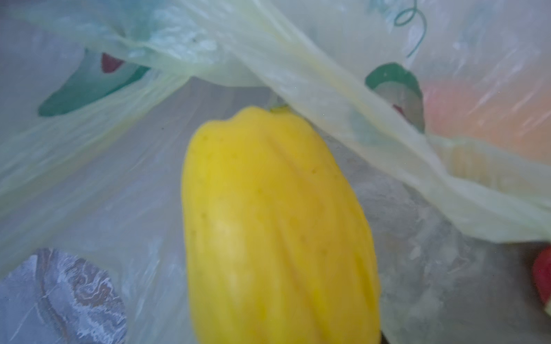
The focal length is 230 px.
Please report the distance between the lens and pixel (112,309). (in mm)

208 mm

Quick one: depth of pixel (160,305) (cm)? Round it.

20 cm

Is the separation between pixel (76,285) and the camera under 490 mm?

Yes

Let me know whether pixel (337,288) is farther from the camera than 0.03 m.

Yes

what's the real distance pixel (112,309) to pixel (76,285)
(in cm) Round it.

4 cm

